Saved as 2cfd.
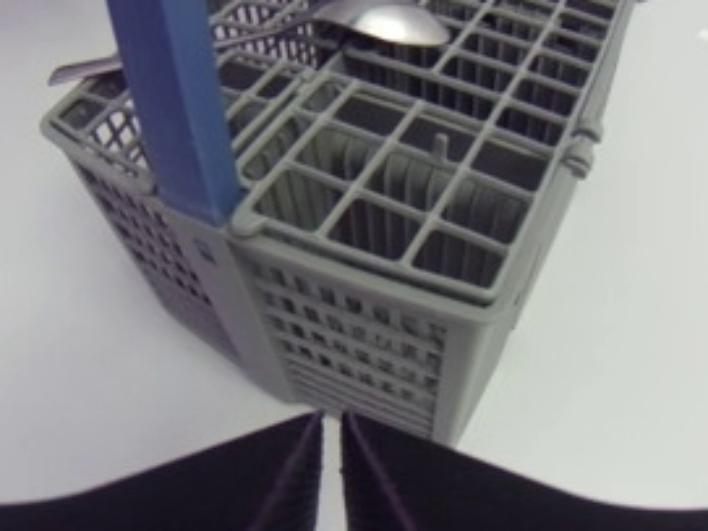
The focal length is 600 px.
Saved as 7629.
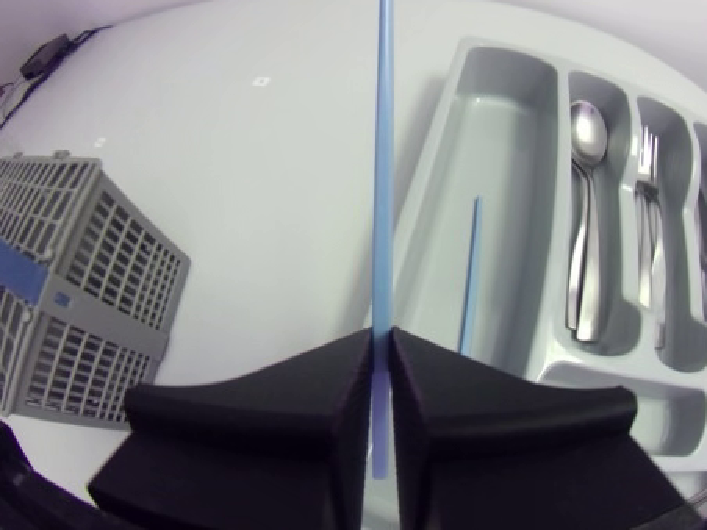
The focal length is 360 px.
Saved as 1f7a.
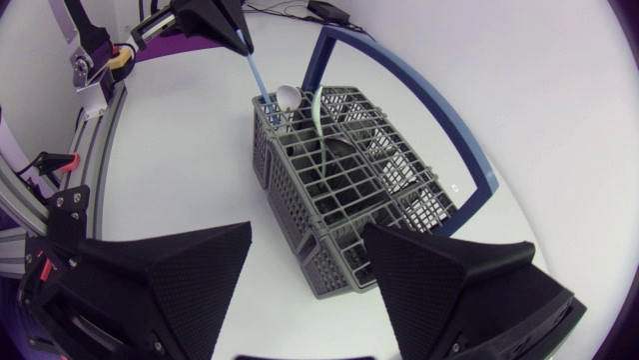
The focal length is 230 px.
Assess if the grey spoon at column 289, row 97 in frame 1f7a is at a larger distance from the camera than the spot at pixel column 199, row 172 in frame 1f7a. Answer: No
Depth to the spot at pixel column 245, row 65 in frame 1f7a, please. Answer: Looks like 19.6 inches.
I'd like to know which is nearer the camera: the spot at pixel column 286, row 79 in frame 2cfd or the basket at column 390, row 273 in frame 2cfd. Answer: It's the basket at column 390, row 273 in frame 2cfd.
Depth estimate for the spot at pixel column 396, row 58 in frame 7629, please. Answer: About 12.8 inches from the camera.
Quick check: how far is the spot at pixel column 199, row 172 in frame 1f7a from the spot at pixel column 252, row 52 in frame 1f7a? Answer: 7.7 inches or so.
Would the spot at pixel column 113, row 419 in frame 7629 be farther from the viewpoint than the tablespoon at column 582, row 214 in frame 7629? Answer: No
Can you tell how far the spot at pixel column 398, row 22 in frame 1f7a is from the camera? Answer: 27.6 inches, roughly.
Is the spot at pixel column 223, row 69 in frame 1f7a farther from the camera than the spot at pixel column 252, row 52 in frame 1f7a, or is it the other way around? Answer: The spot at pixel column 223, row 69 in frame 1f7a is further.
